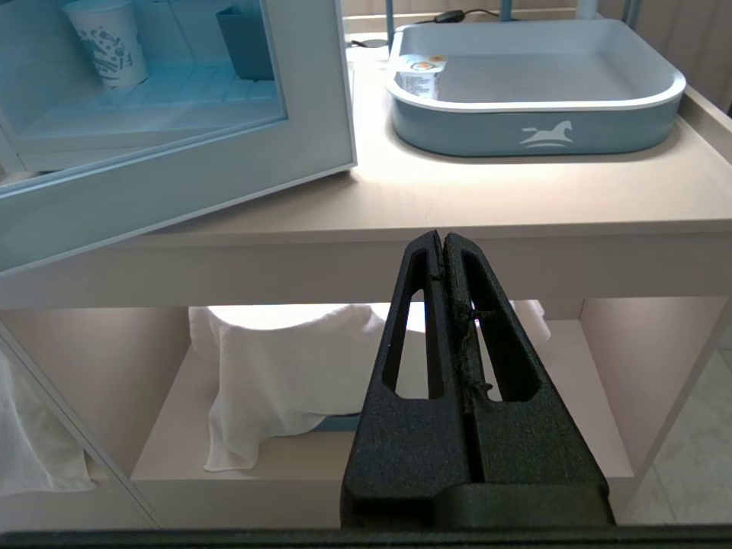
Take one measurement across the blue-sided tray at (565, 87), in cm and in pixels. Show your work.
Real span ≈ 32.5 cm
Opposite edges: (390, 92), (685, 84)
Apparent span = √((685 − 390)² + (92 − 84)²) = 295 px
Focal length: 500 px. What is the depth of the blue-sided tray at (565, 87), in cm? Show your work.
Depth = focal length × real span / apparent span = 500 × 32.5 / 295 = 55.1 cm
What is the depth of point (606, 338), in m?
0.88
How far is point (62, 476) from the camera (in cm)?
80.4
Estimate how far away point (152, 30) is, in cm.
62.8
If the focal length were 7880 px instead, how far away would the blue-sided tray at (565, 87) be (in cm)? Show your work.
Depth = focal length × real span / apparent span = 7880 × 32.5 / 295 = 868.1 cm
